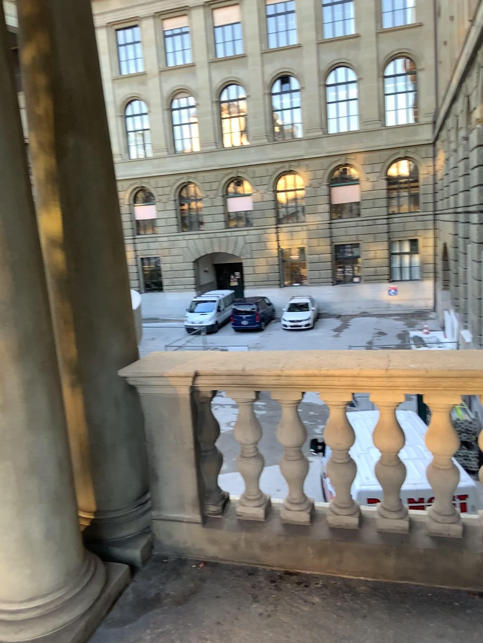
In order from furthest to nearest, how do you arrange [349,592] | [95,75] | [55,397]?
1. [95,75]
2. [349,592]
3. [55,397]

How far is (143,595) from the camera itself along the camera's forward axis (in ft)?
7.92

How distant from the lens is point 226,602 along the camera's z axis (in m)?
2.34

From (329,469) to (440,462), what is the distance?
1.63 ft

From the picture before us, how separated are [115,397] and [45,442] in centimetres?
62

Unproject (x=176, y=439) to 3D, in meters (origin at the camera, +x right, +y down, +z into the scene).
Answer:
(-0.31, 0.61, 2.60)

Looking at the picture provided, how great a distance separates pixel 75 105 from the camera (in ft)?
8.18

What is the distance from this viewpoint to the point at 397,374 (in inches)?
89.1

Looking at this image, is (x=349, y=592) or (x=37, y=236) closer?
(x=37, y=236)

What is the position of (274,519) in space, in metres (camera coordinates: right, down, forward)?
(0.16, 1.00, 2.60)

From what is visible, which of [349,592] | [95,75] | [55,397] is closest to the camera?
[55,397]

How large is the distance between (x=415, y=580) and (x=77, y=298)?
79.8 inches

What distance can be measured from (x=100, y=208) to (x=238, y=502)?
1599 millimetres

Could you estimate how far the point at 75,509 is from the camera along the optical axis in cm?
231

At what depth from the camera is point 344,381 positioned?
2.33 meters

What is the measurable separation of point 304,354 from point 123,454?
3.66 ft

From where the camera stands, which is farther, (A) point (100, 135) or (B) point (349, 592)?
(A) point (100, 135)

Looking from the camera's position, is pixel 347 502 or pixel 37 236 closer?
pixel 37 236

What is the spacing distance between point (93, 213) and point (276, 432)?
1.37m

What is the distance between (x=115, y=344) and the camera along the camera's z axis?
2678 mm

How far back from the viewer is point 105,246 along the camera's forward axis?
2611mm

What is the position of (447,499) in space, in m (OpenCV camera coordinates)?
(0.92, 0.82, 2.36)

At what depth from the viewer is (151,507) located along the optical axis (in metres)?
2.83
